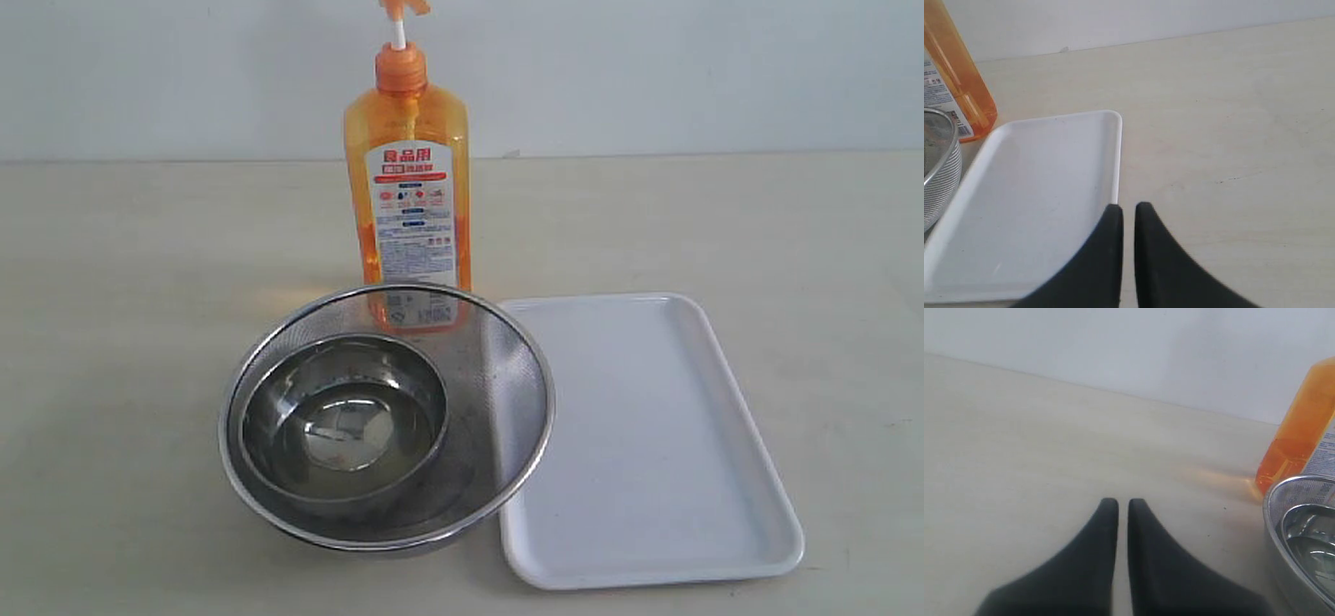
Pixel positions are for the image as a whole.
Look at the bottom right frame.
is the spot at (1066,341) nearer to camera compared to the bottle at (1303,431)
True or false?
False.
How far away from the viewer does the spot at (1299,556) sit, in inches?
Approx. 14 inches.
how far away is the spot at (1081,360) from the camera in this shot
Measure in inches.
Approx. 26 inches.
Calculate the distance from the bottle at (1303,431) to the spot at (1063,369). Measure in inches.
Approx. 18 inches.
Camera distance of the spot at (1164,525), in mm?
Approx. 378 millimeters.
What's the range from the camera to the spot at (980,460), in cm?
Approx. 42 centimeters.
